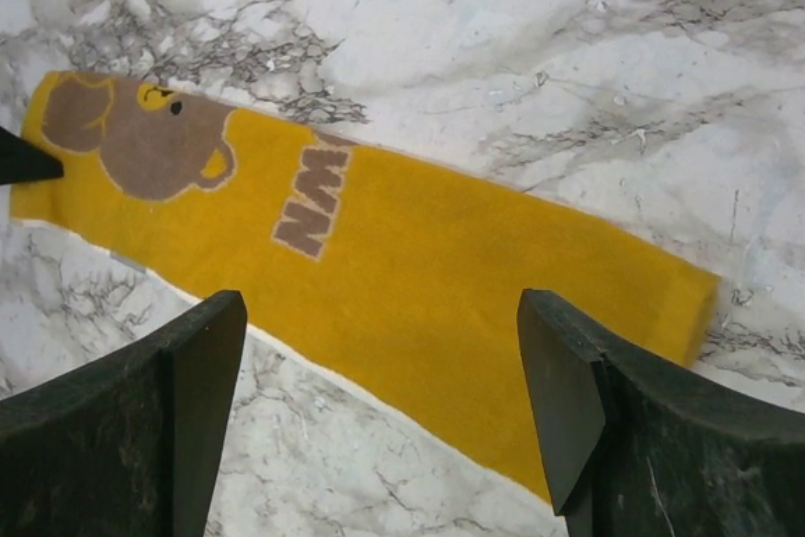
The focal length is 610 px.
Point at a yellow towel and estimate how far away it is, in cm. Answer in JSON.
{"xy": [378, 250], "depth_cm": 32.9}
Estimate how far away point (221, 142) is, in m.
0.40
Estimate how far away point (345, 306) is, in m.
0.34
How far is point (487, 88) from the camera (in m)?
0.32
